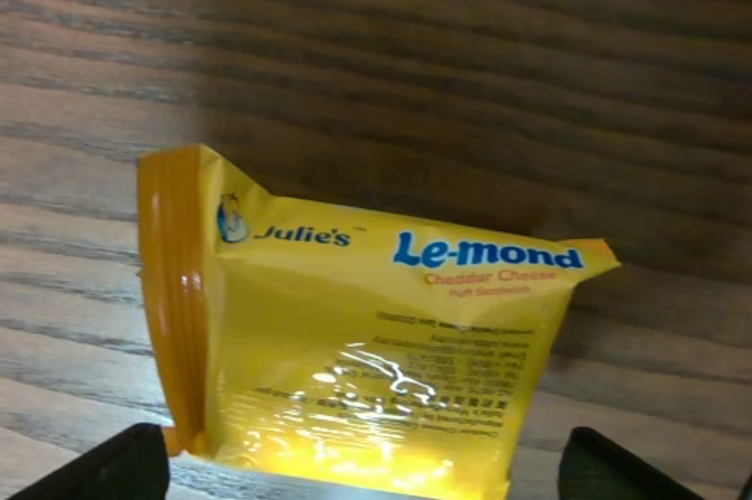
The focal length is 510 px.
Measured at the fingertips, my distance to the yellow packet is 31mm.
